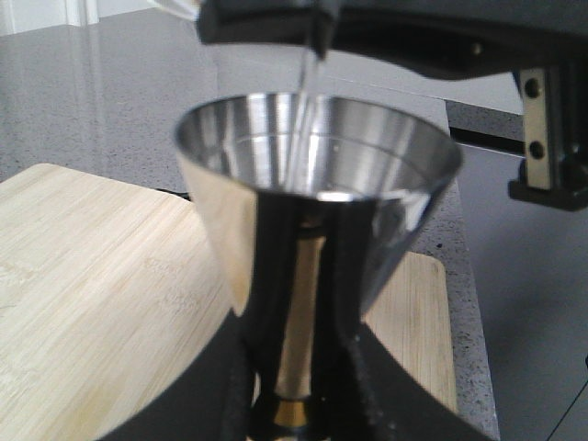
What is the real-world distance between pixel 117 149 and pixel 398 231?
370 millimetres

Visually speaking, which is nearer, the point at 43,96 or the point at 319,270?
the point at 319,270

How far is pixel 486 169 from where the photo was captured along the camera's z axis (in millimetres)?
678

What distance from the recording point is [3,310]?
0.201m

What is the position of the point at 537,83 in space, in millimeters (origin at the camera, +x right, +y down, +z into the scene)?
(56, -27, 105)

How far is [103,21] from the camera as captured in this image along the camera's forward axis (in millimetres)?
812

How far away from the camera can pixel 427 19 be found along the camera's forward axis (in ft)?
0.260

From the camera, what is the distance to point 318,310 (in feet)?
0.237

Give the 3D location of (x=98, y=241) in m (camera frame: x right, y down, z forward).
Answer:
(-0.108, 0.022, 0.251)

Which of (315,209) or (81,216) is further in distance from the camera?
(81,216)

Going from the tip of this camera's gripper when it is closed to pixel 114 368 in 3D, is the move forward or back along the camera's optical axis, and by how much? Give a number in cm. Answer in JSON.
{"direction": "forward", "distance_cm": 6.6}

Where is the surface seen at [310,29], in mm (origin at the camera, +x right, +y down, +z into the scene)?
(3, -31, 83)

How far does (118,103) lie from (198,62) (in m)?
0.222

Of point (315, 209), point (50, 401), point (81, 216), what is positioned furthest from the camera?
point (81, 216)

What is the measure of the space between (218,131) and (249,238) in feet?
0.138

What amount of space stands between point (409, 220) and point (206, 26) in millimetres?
47

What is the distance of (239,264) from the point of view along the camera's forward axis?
0.072m

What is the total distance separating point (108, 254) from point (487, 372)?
20.4 centimetres

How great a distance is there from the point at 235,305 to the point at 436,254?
254 millimetres

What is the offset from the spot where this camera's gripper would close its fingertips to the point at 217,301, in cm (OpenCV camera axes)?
(-3.7, 1.6, 10.5)

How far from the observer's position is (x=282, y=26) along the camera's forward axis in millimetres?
80

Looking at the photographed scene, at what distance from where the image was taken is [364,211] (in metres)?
0.062

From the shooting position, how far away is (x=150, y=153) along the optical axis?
1.295 ft

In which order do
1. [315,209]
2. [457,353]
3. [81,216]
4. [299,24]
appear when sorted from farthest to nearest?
[81,216], [457,353], [299,24], [315,209]

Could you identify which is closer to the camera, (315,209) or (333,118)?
(315,209)

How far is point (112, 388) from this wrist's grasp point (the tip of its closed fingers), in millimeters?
99

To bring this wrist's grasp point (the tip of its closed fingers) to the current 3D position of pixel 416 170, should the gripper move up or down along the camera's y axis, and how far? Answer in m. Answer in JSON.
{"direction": "up", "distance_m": 0.040}
